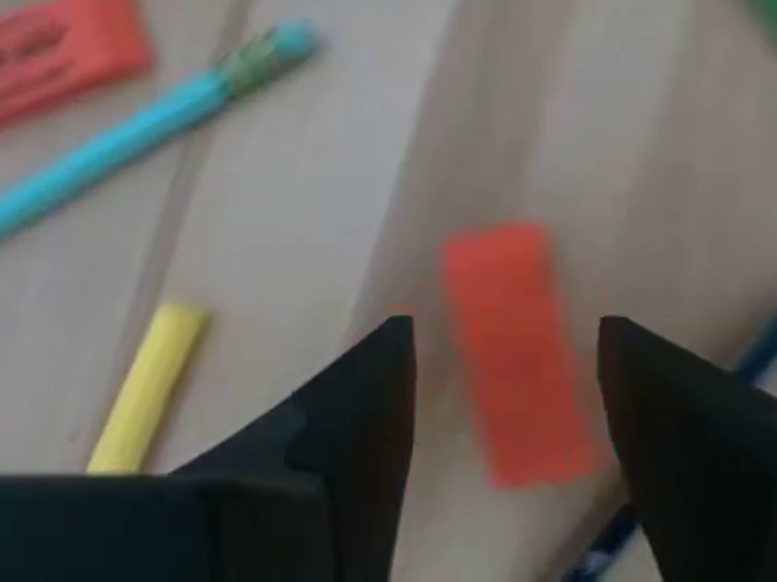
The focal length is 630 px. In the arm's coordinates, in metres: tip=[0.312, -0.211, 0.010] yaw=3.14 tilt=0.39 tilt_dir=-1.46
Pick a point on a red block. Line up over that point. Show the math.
Red block: at (497, 259)
Going straight down, the gripper lands at: (508, 338)
Gap right in the image ≈ -0.002 m
Gap up in the image ≈ 0.016 m
Image right, in the arm's axes = (cos(yaw), sin(yaw)) = (cos(3.14), sin(3.14)) = (-1.000, 0.002)
Image up, in the arm's axes = (-sin(yaw), cos(yaw)) = (-0.002, -1.000)
Move = gap right * image right + gap up * image up = -0.002 * (-1.000, 0.002) + 0.016 * (-0.002, -1.000) = (0.002, -0.016) m
Goal = tip + move = (0.312, -0.211) + (0.002, -0.016) = (0.314, -0.227) m
Length of the move = sqrt(0.002^2 + (-0.016)^2) = 0.016 m
Lined up before the move (within 0.02 m)? 0.016 < 0.02, so yes
